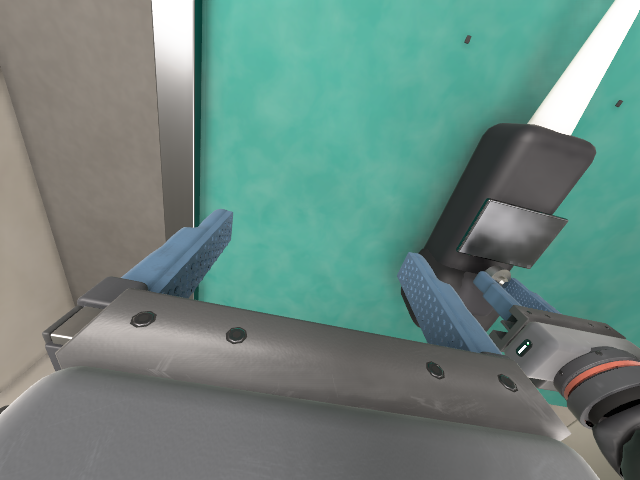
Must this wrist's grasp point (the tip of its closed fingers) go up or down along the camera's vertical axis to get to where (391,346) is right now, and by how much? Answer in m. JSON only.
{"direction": "down", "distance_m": 0.025}

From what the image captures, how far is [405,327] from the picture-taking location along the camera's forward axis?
0.539 metres

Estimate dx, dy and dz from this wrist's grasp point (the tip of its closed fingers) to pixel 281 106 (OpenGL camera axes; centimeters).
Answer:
(-5.5, 19.2, -18.5)

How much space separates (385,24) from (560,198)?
0.310 m

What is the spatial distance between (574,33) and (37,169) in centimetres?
184.5

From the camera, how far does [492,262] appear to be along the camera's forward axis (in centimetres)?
34.9

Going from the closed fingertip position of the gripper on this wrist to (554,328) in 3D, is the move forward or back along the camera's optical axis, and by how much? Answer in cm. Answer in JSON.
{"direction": "forward", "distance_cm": 6.3}

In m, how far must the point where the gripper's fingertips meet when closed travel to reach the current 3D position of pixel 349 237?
0.286

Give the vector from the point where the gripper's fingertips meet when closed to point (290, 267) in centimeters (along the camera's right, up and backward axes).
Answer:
(-5.8, -5.0, -31.3)

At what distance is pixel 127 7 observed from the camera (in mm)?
855

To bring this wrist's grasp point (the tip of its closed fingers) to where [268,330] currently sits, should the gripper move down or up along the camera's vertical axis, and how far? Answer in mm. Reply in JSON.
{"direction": "down", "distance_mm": 19}

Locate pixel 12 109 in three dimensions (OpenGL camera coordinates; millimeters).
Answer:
(-1292, 548, -1006)

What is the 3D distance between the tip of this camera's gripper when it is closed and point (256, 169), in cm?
27.3

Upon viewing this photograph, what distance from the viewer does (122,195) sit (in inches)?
46.53

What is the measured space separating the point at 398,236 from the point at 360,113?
0.700ft

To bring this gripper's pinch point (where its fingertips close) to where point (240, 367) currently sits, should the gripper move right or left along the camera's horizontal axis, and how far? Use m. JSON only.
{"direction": "left", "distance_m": 0.017}

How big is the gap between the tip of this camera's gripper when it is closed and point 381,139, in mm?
271

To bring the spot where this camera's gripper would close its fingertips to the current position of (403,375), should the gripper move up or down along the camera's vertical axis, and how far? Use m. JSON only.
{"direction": "down", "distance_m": 0.029}

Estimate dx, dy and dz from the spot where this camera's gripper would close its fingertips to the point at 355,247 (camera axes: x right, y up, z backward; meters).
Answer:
(0.065, -0.010, -0.291)

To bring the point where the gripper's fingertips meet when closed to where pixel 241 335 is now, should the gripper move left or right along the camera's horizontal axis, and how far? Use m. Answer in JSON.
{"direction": "left", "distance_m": 0.019}
